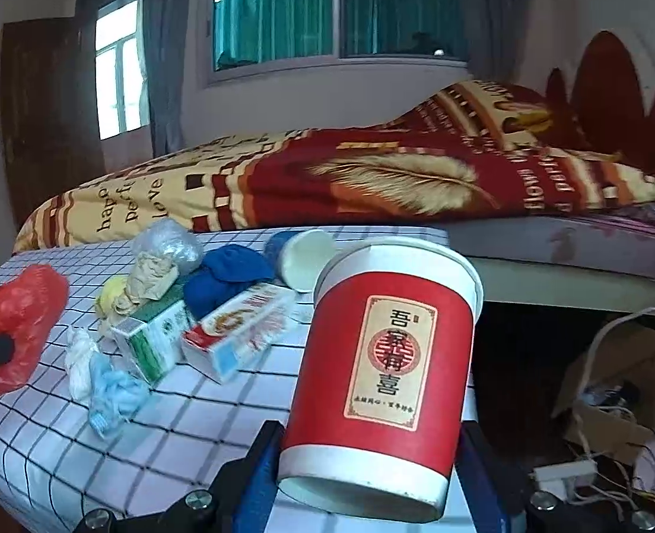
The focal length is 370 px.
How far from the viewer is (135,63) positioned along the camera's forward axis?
225.1 cm

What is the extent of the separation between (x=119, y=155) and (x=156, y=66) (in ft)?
3.183

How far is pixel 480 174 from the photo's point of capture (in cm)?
61.6

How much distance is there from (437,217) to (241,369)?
45.1 centimetres

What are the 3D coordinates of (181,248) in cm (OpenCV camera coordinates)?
(-15.6, -2.4, 37.1)

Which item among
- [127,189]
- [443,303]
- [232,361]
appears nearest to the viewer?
[443,303]

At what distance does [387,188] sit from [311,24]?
1.834 meters

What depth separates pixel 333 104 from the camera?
1.959m

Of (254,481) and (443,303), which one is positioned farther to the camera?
(443,303)

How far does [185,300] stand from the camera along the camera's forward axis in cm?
32.3

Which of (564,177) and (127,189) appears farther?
(127,189)

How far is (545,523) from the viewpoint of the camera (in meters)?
0.053

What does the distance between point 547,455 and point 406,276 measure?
2.496 ft

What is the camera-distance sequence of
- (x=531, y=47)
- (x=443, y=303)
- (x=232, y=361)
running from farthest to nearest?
(x=531, y=47), (x=232, y=361), (x=443, y=303)

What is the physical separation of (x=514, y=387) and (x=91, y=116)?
10.519 feet

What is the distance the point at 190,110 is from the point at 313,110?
810 millimetres

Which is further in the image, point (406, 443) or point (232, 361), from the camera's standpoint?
point (232, 361)

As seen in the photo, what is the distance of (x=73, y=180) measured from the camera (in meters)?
2.231

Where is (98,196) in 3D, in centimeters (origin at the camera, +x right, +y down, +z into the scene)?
(-57.9, -20.1, 78.3)

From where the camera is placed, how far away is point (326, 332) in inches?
4.22

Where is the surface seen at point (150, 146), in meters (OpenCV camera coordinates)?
(-1.350, -0.960, 2.448)

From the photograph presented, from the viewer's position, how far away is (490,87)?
1.374 m

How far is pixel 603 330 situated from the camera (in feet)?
1.673
